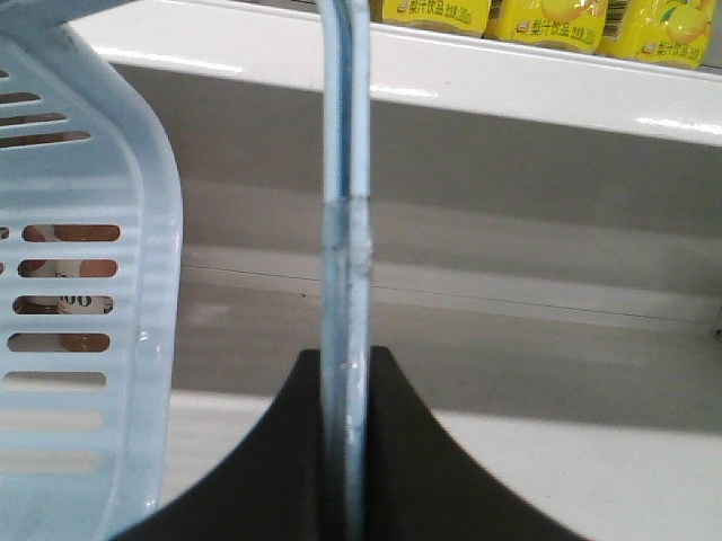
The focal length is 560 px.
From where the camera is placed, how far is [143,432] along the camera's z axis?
0.23 m

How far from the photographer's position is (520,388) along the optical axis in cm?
53.9

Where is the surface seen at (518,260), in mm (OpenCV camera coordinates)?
(203, 18, 662)

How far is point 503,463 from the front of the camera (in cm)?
43.8

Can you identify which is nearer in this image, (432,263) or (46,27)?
(46,27)

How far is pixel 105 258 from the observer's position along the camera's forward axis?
0.25 meters

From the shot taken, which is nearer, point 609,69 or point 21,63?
point 21,63

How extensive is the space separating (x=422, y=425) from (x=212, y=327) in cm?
49.6

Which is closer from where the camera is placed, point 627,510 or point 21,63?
point 21,63

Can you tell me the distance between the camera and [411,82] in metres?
0.25

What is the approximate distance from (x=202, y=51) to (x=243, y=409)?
0.987 feet

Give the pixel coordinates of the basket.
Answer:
(78,281)

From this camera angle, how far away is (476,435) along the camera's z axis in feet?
1.53

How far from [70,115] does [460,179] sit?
40.7 cm

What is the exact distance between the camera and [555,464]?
1.463 ft

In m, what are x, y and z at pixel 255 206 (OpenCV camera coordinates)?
(-0.094, -0.039, 0.559)

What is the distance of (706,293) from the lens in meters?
0.70

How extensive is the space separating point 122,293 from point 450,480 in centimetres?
20.9
